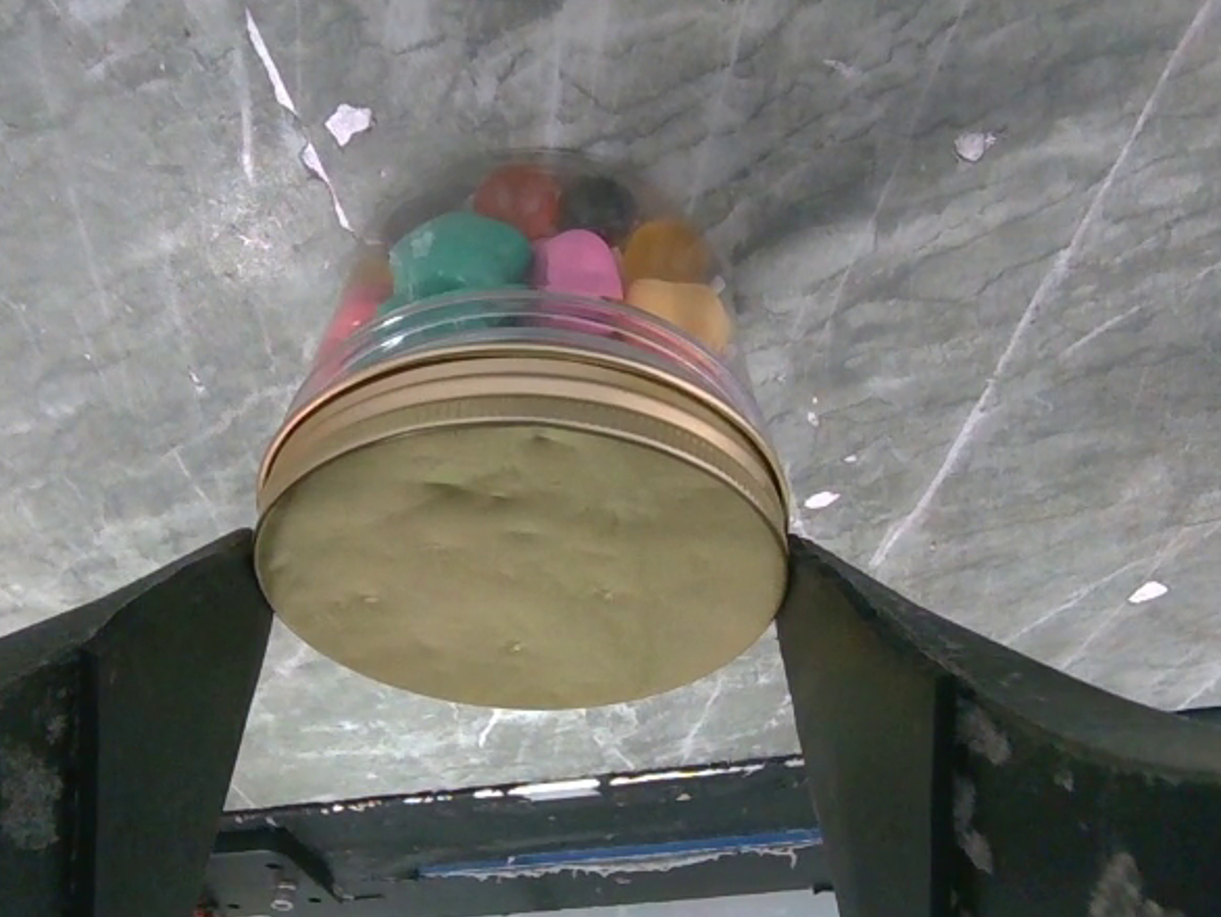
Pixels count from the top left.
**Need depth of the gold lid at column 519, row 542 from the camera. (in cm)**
Roughly 13.0 cm from the viewpoint.

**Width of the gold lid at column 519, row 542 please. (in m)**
Close to 0.075 m.

